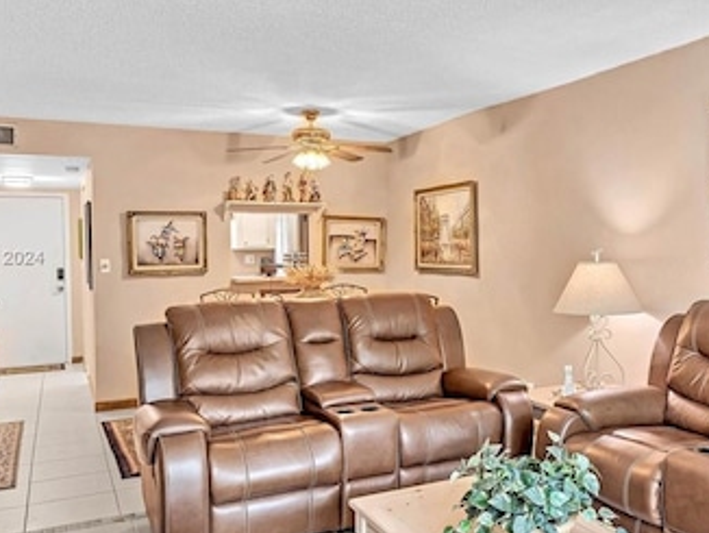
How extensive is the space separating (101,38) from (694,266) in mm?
3265

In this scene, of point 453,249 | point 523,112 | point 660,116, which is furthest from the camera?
point 453,249

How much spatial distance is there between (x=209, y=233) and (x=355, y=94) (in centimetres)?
229

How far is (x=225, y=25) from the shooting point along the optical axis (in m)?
3.67

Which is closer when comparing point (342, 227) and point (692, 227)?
point (692, 227)

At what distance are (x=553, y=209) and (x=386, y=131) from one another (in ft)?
7.28

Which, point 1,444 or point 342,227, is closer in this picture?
point 1,444

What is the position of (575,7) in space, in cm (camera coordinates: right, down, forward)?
(100, -117, 324)

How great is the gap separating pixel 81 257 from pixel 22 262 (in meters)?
0.72

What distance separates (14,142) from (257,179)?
1915 mm

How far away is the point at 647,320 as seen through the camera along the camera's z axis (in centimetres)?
408

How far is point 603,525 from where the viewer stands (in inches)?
95.8

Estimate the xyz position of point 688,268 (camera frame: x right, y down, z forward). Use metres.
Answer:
(1.79, 0.01, 3.78)

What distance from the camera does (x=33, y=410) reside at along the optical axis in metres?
6.73

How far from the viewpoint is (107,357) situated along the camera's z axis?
6541mm

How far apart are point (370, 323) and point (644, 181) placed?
5.79 feet

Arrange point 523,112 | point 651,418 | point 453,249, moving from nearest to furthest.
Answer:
1. point 651,418
2. point 523,112
3. point 453,249

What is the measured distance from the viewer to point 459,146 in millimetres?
6013

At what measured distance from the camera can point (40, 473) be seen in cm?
478

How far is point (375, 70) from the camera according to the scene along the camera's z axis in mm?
4488

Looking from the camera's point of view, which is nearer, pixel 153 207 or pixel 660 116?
pixel 660 116

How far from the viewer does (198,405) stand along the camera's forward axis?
366 centimetres

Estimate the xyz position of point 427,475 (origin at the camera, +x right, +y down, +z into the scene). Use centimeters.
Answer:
(37, 102, 364)
